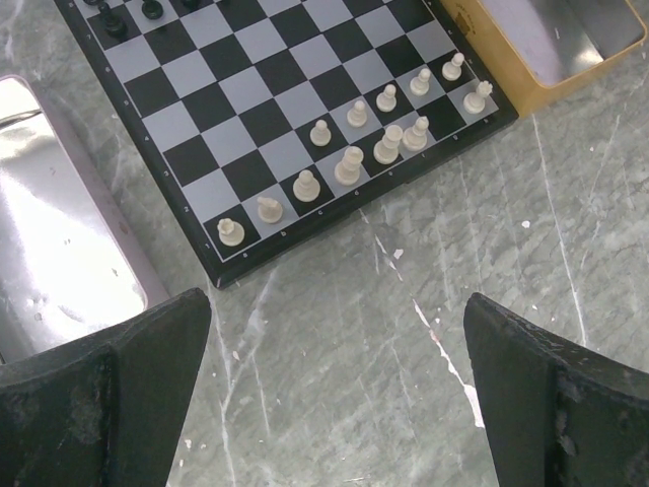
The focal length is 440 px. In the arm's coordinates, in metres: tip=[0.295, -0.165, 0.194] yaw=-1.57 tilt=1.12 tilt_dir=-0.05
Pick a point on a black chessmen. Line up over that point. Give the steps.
Black chessmen: at (113, 22)
Going straight down, the gripper lands at: (317, 326)
Gap right in the picture ≈ -0.168 m
Gap up in the picture ≈ 0.229 m
Picture right, in the arm's axes = (cos(yaw), sin(yaw)) = (cos(-1.57), sin(-1.57)) = (0.001, -1.000)
Picture up, in the arm's axes = (-sin(yaw), cos(yaw)) = (1.000, 0.001)
Move = gap right · picture right + gap up · picture up = -0.168 · (0.001, -1.000) + 0.229 · (1.000, 0.001) = (0.229, 0.168) m
New position = tip + move = (0.295, -0.165) + (0.229, 0.168) = (0.524, 0.003) m
Distance to move = √(0.229² + 0.168²) = 0.284 m
Lined up before the move (within 0.02 m)? 0.284 ≥ 0.02, so no
